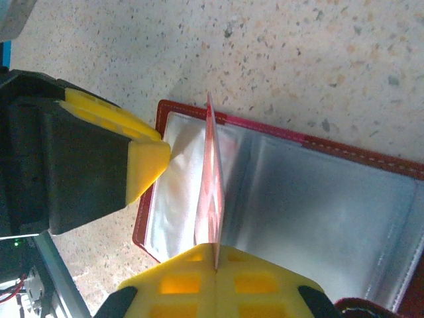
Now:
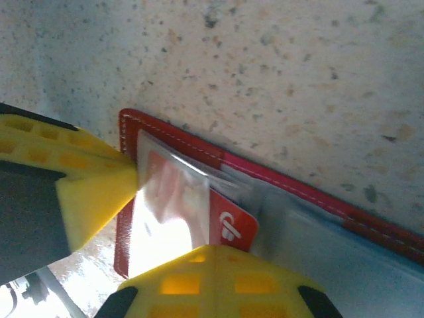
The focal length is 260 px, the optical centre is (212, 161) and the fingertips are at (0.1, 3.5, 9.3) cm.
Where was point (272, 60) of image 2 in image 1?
[263, 50]
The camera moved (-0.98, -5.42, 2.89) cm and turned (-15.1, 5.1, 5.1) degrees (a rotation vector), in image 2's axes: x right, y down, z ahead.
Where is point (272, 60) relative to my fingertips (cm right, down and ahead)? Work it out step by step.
Match in image 1: (263, 50)
Lens distortion: small
Corrected for the turn = (263, 50) rotated by (15.1, -5.1, -5.1) degrees = (231, -45)
Parallax in y = -45 - 60 = -105 px
Pixels from centre = -45 - 161 = -206 px
Depth = (focal length × move down - pixels from centre × move ahead) / parallax = (260 × (-5.42) - (-206) × 2.89) / (-105) = (-1409.2 - (-595.34)) / (-105) = -813.86 / (-105) = 7.8 cm
Right of the camera = (x - centre x) × depth / focal length = (272 - 212) × 7.8 / 260 = 1.8 cm
Down from the camera = (y - centre y) × depth / focal length = (60 - 161) × 7.8 / 260 = -3.0 cm
From the fingertips = (right, down, depth) - fingertips = (1.8, -3.0, 7.8) - (0.1, 3.5, 9.3) = (1.7, -6.5, -1.5) cm
Is that point where the fingertips would close? no
